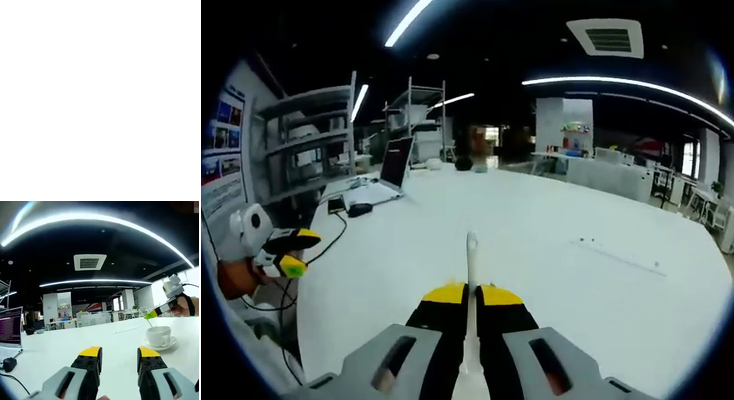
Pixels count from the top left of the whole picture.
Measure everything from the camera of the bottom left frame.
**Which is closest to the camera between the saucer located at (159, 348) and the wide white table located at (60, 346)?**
the saucer

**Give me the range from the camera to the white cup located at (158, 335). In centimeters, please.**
21.7 cm

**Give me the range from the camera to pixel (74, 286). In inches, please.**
197.3 in

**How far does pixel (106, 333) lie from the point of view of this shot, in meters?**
0.624 m

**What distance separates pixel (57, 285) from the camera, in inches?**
174.1 in

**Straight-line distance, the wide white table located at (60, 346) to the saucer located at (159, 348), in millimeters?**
488 mm

